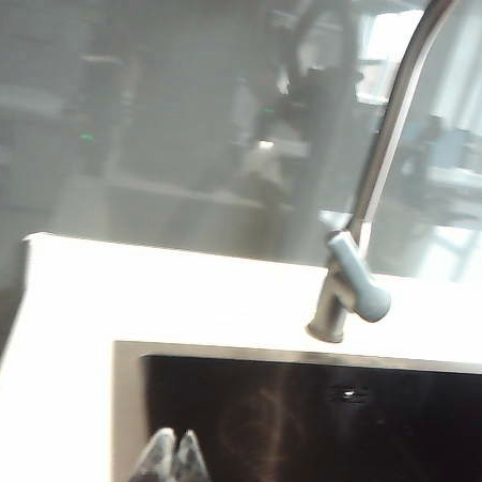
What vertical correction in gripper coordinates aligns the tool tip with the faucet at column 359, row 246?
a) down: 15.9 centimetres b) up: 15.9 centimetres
a)
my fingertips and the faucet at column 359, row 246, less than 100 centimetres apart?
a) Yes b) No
a)
